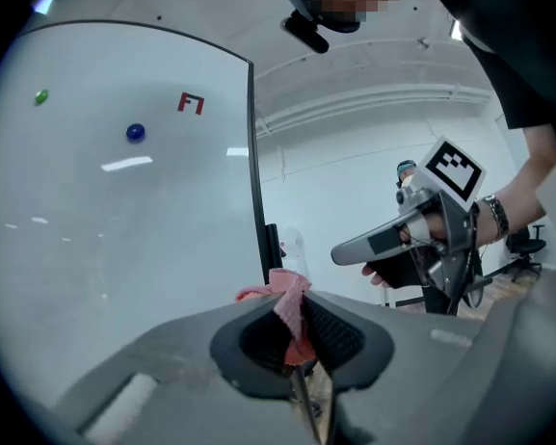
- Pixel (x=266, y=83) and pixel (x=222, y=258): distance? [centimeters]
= 326.1
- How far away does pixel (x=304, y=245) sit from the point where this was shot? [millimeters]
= 2293
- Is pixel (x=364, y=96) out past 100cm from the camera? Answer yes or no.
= Yes.
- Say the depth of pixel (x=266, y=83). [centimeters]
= 210.3
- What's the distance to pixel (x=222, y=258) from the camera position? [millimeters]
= 216
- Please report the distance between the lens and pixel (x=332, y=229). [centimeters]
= 211.0
